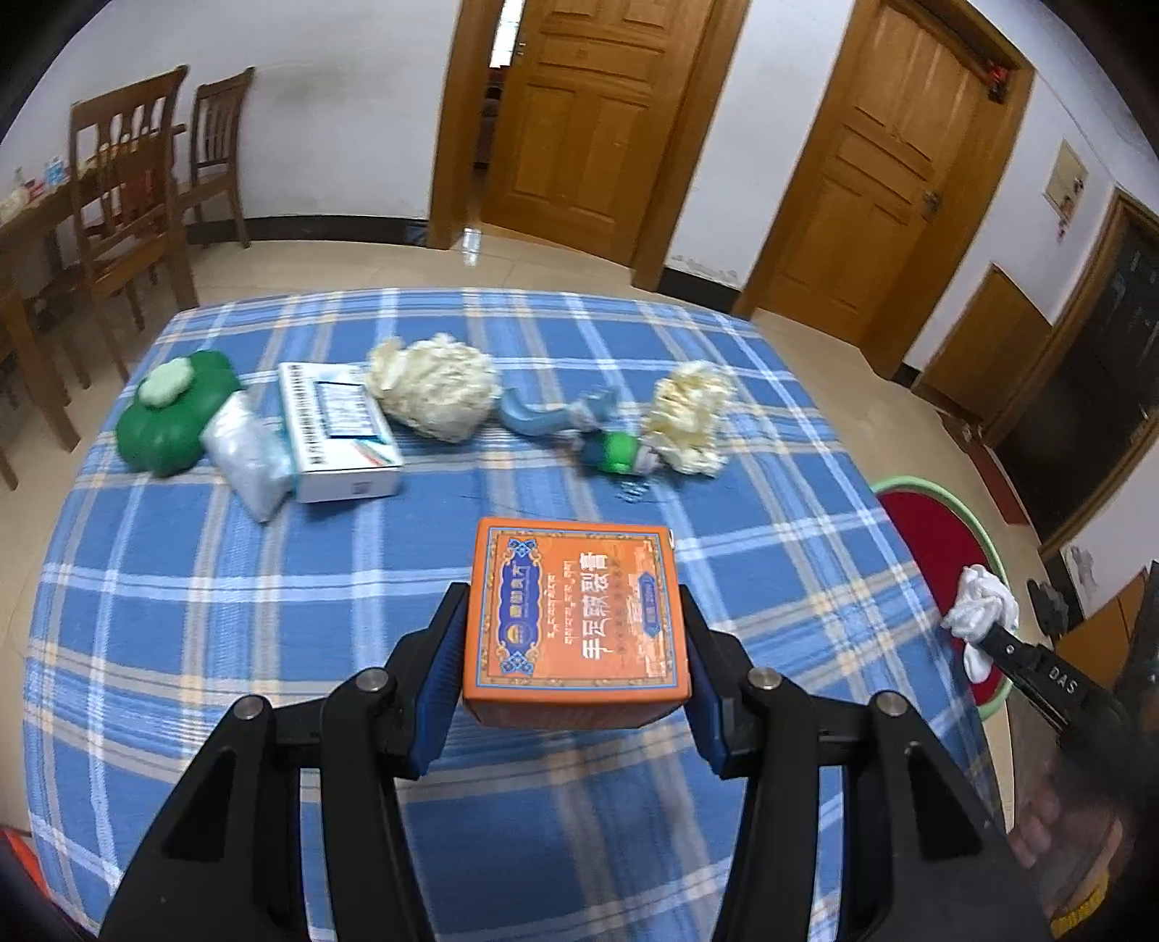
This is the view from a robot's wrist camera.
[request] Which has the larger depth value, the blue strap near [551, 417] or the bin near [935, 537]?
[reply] I think the bin.
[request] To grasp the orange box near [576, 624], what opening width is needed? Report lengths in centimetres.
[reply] Something like 4.6 centimetres.
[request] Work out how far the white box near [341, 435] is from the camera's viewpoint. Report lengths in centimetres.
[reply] Maybe 18.3 centimetres.
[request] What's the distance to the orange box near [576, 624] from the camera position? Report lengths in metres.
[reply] Roughly 0.088 metres from the viewpoint.
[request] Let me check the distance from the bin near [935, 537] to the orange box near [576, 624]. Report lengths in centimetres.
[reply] My estimate is 46.4 centimetres.
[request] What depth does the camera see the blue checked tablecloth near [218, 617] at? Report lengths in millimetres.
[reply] Somewhere near 139 millimetres.
